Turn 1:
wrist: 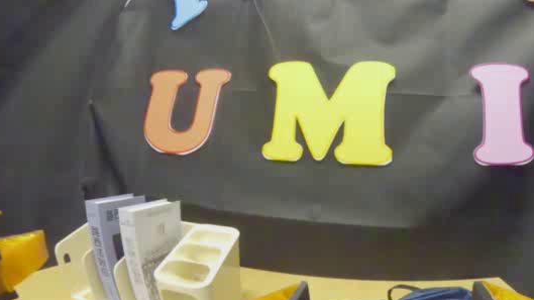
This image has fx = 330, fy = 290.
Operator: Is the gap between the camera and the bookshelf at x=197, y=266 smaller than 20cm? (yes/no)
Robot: no
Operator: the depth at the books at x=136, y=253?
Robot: 46.5cm
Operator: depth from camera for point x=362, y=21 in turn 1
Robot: 86.0cm
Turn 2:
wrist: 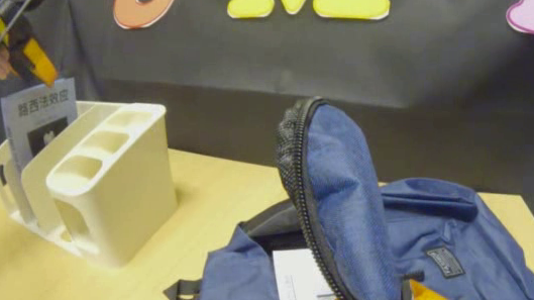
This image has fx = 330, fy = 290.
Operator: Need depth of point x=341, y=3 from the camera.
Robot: 55.1cm
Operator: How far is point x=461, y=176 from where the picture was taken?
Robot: 55.6cm
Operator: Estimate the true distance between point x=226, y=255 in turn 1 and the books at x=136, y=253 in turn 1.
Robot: 16.1cm
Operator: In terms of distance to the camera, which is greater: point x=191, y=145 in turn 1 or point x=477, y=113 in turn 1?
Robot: point x=191, y=145 in turn 1
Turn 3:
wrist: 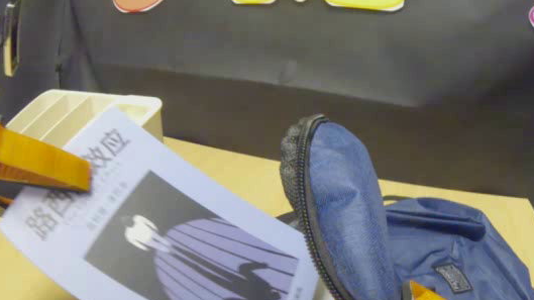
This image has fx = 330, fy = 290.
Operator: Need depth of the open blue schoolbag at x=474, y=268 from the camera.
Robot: 27.7cm
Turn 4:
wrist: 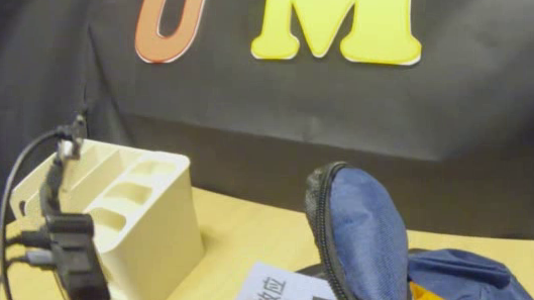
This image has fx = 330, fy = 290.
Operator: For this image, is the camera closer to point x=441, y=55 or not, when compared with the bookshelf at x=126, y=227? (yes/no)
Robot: no
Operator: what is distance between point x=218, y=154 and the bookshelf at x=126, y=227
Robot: 43.2cm
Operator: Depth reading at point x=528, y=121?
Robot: 38.9cm
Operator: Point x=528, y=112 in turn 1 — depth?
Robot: 60.8cm
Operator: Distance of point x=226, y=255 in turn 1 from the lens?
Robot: 54.4cm
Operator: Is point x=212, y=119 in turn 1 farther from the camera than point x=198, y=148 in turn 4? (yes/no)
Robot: yes
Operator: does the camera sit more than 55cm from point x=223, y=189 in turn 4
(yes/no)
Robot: yes
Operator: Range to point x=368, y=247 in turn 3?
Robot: 12.4cm
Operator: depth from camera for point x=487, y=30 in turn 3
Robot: 39.5cm
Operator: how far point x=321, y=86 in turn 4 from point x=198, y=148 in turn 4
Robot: 37.5cm
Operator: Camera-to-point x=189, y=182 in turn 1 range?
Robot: 98.0cm
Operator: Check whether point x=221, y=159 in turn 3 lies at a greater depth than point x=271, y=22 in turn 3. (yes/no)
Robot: yes
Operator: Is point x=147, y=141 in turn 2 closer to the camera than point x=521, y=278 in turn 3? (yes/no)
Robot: no
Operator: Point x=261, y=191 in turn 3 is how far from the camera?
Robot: 59.3cm
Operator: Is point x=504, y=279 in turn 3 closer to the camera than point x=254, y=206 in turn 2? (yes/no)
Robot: yes
